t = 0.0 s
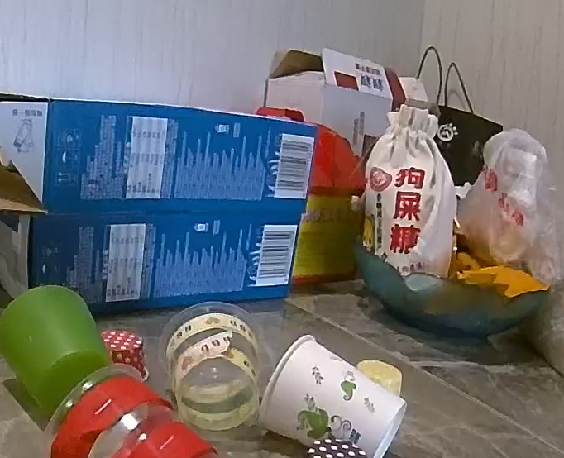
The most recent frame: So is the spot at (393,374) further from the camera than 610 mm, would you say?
No

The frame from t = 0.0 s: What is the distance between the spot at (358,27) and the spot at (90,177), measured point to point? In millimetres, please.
718 mm

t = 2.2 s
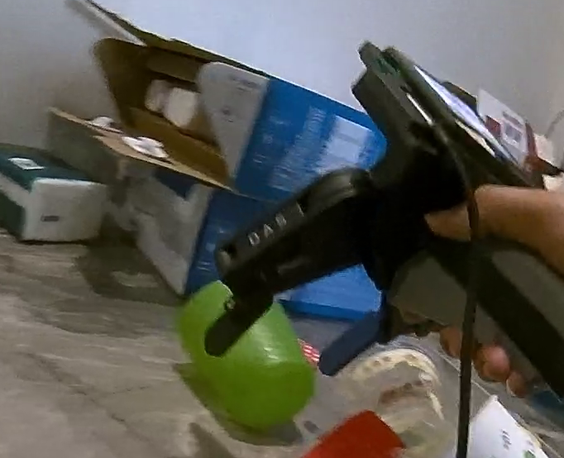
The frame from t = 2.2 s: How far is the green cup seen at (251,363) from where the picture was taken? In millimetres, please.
357 mm

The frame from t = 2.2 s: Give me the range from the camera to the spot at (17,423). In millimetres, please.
286 mm

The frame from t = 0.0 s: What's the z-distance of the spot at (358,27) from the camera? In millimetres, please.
1086 mm

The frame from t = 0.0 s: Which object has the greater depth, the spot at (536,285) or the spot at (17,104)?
The spot at (536,285)

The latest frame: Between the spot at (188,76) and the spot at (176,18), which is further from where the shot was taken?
The spot at (176,18)

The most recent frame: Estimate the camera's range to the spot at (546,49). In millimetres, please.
1111 mm

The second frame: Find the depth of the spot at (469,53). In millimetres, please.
993 mm

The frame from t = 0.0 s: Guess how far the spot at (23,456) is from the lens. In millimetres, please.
326 mm

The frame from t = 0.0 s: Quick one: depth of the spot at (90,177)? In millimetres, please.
527 mm

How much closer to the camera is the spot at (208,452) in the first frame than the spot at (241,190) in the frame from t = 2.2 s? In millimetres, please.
219 mm

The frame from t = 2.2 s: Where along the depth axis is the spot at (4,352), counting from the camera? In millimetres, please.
347 mm

